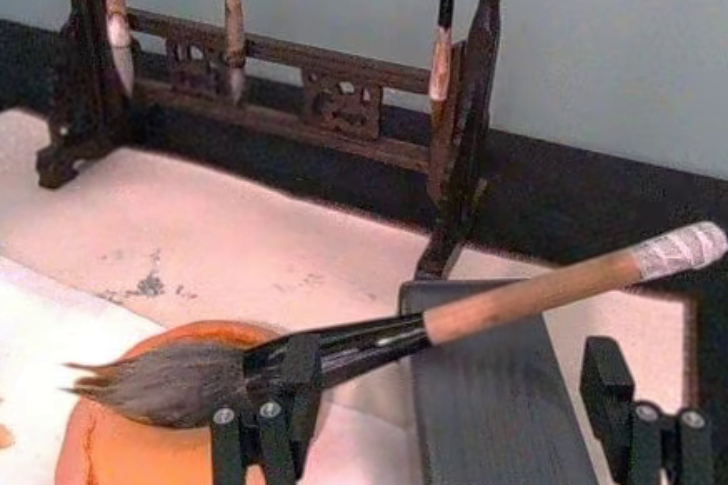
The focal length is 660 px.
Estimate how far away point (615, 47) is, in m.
0.468
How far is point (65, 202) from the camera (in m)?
0.403
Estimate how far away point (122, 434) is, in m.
0.259
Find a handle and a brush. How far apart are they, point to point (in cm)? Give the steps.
Handle: pixel (690, 247), depth ≈ 23.4 cm
Brush: pixel (172, 385), depth ≈ 24.6 cm
Offset across the image ≈ 19.8 cm
Depth offset = 24.6 - 23.4 = 1.2 cm
Distance = sqrt(offset across the image^2 + depth offset^2) = sqrt(19.8^2 + 1.2^2) = 19.8 cm
